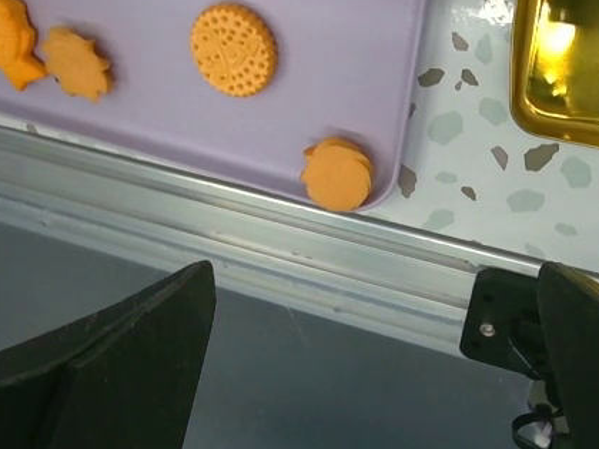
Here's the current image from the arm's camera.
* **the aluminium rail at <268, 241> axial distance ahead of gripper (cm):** 13.8
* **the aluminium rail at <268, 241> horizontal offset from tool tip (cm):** 7.2 left
